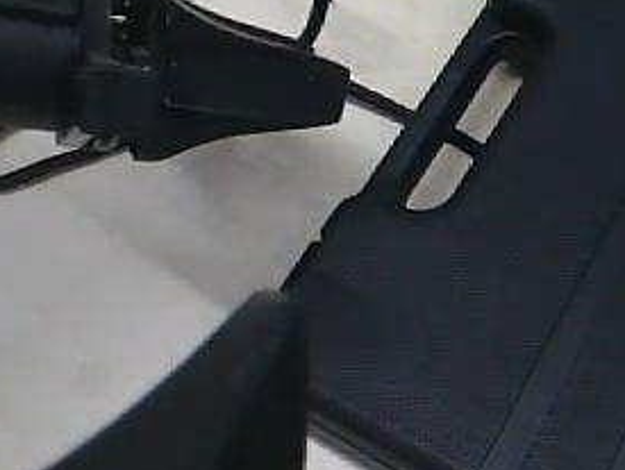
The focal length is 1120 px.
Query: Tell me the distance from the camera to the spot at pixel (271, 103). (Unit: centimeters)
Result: 38.5 cm.
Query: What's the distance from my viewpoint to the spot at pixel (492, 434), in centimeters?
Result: 39.2 cm.
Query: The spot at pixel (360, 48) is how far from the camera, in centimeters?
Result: 54.0 cm.
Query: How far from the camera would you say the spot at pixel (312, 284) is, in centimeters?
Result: 42.9 cm.
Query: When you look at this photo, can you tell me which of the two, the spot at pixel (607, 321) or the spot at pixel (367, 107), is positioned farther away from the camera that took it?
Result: The spot at pixel (367, 107).
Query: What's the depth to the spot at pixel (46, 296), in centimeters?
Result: 52.6 cm.
